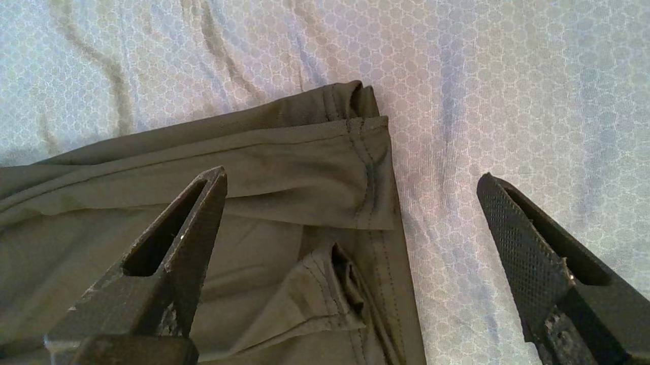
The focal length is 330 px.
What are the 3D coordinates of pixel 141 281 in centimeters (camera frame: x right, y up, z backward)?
(-3.9, -2.1, -6.8)

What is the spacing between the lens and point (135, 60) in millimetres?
231

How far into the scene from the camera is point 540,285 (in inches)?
3.03

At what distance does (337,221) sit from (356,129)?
53mm

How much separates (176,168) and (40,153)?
12.5cm

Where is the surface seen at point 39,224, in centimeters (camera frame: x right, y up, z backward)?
(-20.5, -2.9, -23.1)

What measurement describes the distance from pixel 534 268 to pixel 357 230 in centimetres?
11.4

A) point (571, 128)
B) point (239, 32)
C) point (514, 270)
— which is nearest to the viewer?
point (514, 270)

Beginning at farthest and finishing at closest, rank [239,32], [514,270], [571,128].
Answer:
[239,32] > [571,128] > [514,270]

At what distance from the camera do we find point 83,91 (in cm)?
23.9

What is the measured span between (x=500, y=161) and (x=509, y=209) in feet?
0.310

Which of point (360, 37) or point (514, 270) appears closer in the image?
point (514, 270)

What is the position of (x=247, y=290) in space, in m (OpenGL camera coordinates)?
(-0.049, -0.067, -0.202)

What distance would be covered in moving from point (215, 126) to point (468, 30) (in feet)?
0.524

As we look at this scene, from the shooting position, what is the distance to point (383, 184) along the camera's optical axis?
18.1 centimetres

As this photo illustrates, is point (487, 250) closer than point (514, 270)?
No

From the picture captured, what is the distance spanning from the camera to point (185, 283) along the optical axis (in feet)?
0.262

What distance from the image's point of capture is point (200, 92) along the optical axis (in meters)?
0.220

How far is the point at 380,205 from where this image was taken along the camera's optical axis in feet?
0.592

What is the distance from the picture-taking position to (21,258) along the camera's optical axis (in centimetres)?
23.1

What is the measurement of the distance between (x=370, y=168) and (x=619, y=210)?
0.411ft

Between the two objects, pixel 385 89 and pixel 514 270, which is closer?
pixel 514 270

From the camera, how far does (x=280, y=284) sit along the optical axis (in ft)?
0.649
